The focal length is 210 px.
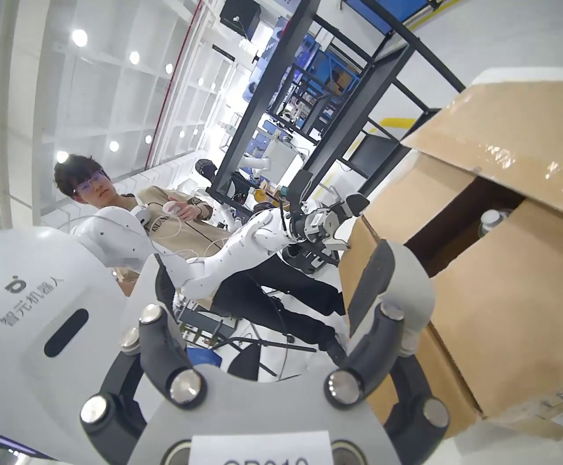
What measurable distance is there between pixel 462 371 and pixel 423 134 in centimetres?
27.6

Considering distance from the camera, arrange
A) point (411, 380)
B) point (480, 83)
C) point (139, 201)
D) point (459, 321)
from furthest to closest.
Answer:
point (139, 201)
point (480, 83)
point (459, 321)
point (411, 380)

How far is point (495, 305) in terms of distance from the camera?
5.73 inches

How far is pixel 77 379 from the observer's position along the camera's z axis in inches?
9.87

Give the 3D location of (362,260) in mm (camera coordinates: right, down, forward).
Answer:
(134, 47, 329)

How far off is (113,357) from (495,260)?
46.3 centimetres

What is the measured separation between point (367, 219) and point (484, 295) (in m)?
0.20

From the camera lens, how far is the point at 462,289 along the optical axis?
0.17 metres

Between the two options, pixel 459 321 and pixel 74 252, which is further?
pixel 74 252

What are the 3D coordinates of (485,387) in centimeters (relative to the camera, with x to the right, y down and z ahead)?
(13.8, 10.3, 12.6)

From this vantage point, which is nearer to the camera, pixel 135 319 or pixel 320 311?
pixel 135 319

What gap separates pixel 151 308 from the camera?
78 mm

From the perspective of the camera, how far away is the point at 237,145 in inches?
29.23

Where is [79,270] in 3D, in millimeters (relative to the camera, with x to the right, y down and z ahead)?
(-289, 58, 301)

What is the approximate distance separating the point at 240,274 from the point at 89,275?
699 mm

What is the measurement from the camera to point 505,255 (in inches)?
6.07

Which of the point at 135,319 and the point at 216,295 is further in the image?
the point at 216,295

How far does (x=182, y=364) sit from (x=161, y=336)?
0.01m

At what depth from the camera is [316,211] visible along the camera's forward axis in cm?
47.5

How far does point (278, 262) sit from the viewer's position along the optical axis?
1144 mm

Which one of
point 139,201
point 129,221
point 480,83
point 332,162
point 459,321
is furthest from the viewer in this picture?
point 139,201

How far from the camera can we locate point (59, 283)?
0.26 meters

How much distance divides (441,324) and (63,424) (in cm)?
42.8
